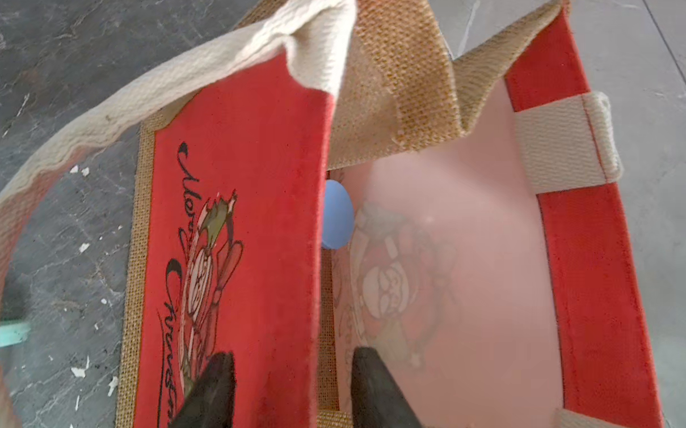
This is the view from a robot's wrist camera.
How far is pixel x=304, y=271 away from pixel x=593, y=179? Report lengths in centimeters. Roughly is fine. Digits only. 16
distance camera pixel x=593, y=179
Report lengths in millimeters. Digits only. 186
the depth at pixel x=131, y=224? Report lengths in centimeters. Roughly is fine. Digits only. 27
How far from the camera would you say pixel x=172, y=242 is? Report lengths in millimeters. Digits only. 205
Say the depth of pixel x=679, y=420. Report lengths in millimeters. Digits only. 621
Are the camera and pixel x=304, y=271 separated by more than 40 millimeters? Yes
